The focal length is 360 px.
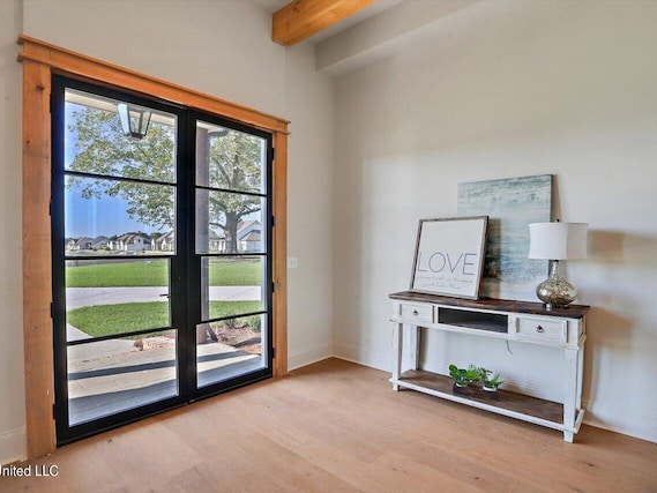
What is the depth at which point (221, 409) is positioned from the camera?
300 centimetres

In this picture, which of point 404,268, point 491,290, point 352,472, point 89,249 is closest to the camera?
point 352,472

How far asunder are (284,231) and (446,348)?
1988 mm

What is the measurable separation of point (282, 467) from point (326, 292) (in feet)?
7.44

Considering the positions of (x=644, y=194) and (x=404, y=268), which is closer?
(x=644, y=194)

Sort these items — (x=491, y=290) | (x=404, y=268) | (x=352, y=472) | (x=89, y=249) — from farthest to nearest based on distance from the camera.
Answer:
(x=404, y=268), (x=491, y=290), (x=89, y=249), (x=352, y=472)

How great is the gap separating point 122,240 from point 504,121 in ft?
10.7

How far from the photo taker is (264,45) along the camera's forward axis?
361 centimetres

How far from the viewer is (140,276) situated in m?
2.83

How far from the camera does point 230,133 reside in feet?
11.2

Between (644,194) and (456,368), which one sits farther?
(456,368)

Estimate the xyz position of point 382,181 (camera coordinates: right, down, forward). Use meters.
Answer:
(0.59, -0.71, 3.98)

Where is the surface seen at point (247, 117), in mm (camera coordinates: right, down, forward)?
(-769, -1231, 3466)

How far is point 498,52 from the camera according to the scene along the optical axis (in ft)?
10.4

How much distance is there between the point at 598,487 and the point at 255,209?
10.7 ft

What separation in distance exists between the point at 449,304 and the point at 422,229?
0.88 meters

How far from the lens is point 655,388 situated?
2.54 meters

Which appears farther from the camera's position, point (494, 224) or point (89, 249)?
point (494, 224)

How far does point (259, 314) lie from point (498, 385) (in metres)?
2.26

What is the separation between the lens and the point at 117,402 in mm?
2769

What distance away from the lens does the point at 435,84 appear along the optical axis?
3.56 metres

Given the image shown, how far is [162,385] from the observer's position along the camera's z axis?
300cm

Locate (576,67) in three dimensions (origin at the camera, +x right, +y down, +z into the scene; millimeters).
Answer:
(1914, -1379, 2808)
